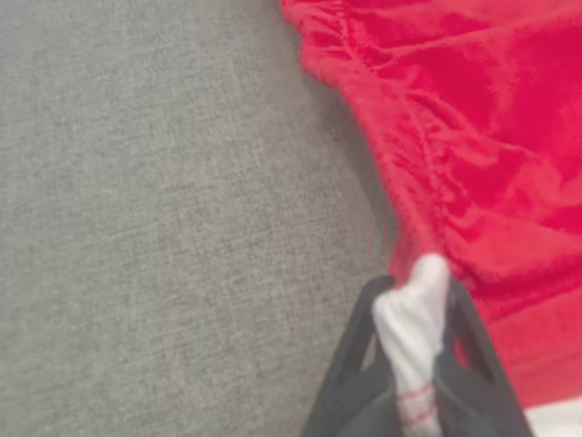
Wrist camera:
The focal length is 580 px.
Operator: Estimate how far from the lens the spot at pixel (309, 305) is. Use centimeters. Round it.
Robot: 14 cm
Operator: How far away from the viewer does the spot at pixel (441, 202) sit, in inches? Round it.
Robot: 5 in
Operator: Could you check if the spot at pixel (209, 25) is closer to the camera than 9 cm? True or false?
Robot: false
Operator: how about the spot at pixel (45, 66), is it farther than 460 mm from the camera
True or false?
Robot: false
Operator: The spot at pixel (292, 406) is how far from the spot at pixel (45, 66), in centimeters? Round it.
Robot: 13 cm
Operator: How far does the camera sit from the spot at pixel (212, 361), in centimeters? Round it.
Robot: 13 cm
